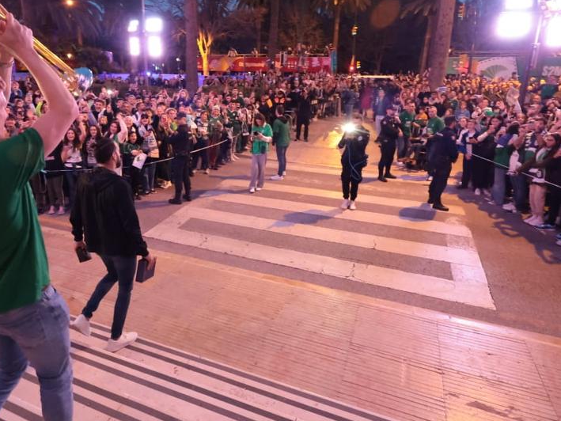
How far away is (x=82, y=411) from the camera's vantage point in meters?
2.85

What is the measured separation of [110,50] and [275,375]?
220 feet

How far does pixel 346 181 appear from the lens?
32.5 feet

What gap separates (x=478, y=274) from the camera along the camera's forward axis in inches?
287

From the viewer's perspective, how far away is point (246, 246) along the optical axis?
7.72m

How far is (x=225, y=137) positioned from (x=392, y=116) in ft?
17.5

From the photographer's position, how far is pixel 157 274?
6.28m

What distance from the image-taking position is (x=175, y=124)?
1109cm

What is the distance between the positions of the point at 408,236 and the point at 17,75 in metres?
40.9

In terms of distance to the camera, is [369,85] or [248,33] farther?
[248,33]

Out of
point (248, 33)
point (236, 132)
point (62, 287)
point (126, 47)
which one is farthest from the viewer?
point (126, 47)

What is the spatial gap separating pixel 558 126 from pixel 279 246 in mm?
7231

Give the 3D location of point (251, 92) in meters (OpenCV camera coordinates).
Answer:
(-1.66, -6.39, 22.87)

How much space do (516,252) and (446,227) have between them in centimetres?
140

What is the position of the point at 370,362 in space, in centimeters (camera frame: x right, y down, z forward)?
(93, 161, 478)

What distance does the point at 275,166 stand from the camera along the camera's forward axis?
13.8m

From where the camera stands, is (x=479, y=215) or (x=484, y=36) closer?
(x=479, y=215)

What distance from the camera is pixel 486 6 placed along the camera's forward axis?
71.1 meters

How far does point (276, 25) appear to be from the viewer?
2777 centimetres

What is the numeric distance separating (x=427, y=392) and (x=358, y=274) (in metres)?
2.67

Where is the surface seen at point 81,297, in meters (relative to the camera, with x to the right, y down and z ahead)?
(-2.67, 1.16, 5.53)

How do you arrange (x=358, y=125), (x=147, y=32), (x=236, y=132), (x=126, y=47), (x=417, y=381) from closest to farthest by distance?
(x=417, y=381), (x=358, y=125), (x=236, y=132), (x=147, y=32), (x=126, y=47)

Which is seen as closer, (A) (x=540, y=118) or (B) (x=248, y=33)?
(A) (x=540, y=118)
